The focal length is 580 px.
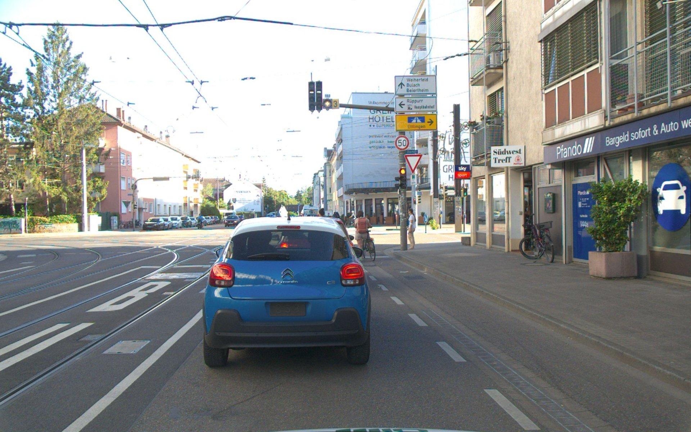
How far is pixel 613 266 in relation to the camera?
1135cm

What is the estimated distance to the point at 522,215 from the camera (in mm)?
18947

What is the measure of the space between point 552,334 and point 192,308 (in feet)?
18.3

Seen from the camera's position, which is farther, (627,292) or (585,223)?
(585,223)

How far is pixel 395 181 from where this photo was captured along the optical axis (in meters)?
74.5

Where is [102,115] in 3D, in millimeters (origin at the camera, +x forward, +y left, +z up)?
(61257, 26279, 9702)

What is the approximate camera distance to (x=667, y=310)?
790cm

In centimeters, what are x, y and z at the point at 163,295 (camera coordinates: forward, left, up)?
(1111, 359, -151)

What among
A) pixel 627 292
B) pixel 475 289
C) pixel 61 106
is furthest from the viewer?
pixel 61 106

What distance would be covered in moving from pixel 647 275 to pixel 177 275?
1075 cm

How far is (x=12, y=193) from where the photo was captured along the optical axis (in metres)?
55.6

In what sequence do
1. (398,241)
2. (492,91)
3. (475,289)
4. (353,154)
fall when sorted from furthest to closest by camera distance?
(353,154), (398,241), (492,91), (475,289)

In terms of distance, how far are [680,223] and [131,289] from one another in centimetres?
1073

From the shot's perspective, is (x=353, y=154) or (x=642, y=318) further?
(x=353, y=154)

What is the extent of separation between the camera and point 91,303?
33.6 feet

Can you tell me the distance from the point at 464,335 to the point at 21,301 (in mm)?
8020

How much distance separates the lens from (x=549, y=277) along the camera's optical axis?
39.6ft

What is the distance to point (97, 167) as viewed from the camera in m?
67.1

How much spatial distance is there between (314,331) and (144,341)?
278cm

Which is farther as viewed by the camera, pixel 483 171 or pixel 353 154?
pixel 353 154

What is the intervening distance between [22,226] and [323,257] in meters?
59.4

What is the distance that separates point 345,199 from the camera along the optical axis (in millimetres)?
74171

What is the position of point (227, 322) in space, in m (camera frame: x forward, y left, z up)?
(5.48, 1.16, -0.99)
